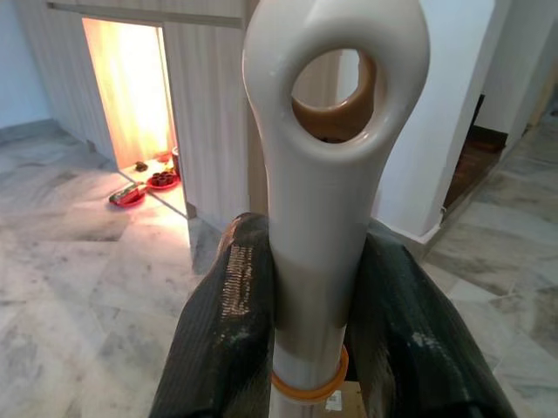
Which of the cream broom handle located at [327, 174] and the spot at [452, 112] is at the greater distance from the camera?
the spot at [452, 112]
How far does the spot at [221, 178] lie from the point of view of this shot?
121.2cm
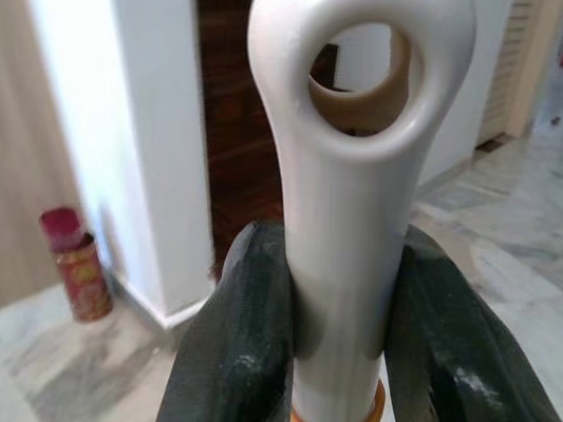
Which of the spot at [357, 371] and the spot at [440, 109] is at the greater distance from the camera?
the spot at [357, 371]
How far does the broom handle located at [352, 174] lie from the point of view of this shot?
5.9cm
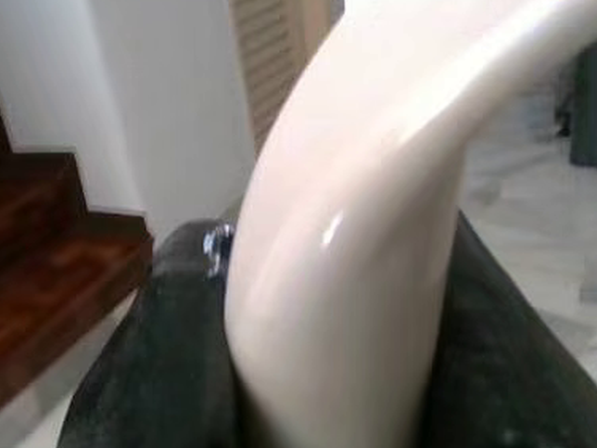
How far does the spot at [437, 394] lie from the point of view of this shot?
6.5cm
